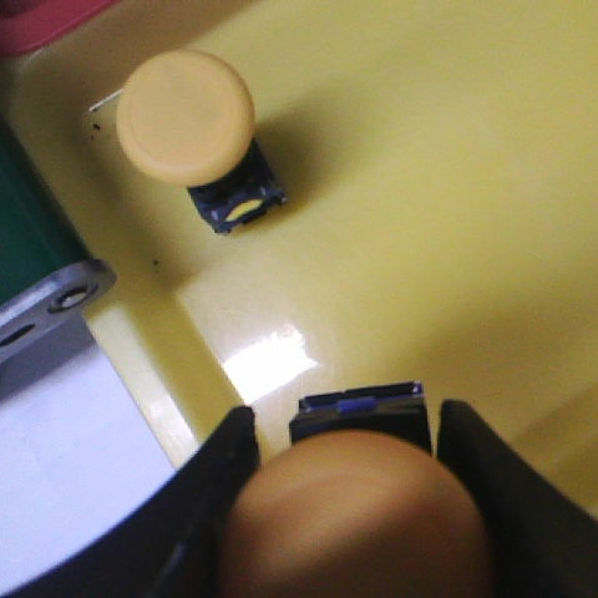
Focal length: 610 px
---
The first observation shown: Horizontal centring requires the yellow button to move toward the right.
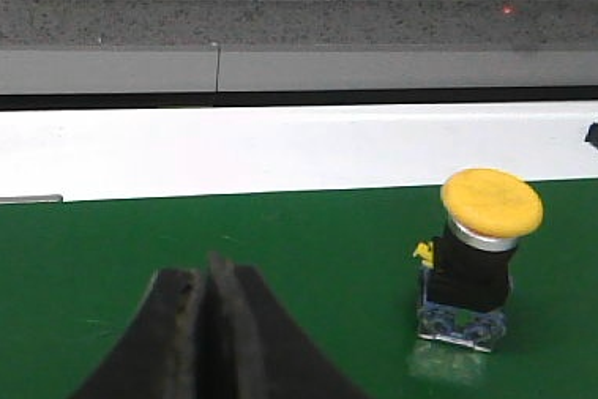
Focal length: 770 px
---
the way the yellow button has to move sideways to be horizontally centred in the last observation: left.
